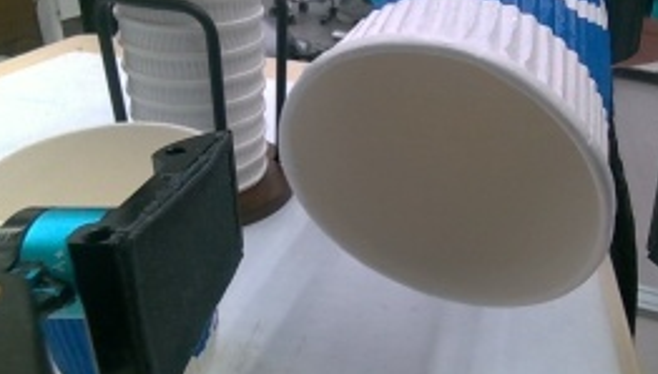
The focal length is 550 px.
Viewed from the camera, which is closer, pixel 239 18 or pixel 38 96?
pixel 239 18

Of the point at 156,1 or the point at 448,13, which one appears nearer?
the point at 448,13

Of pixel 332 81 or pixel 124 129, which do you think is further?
pixel 124 129

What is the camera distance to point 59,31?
2.12 m

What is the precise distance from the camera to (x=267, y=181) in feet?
1.15

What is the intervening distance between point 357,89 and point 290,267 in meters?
0.21

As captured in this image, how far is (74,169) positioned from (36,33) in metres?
2.58

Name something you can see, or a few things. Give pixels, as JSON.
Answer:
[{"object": "cup", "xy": [468, 146]}]

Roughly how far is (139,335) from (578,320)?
0.25 meters

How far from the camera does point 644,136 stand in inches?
76.90

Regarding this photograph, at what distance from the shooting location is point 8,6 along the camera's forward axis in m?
2.34

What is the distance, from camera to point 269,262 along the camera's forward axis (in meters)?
0.30

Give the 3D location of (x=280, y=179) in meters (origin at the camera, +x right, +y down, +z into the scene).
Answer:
(-0.030, -0.005, 0.354)

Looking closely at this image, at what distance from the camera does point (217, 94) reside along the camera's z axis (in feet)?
0.94

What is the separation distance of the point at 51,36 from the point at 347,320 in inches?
87.20

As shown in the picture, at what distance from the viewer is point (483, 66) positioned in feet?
0.28

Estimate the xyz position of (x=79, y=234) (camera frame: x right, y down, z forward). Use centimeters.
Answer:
(-3.1, 0.6, 7.4)

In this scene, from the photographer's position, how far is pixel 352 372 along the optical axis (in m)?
0.24
